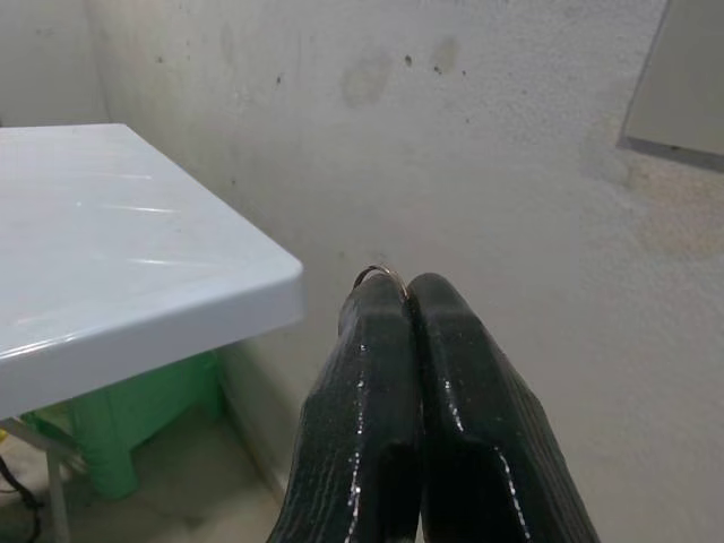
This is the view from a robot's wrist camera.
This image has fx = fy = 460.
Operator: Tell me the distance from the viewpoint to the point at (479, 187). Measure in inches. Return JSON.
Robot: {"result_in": 13.2}
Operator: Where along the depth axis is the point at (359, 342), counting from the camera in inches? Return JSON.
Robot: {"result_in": 2.7}
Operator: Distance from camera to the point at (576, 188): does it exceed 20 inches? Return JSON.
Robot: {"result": false}
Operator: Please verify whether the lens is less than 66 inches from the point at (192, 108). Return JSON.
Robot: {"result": true}
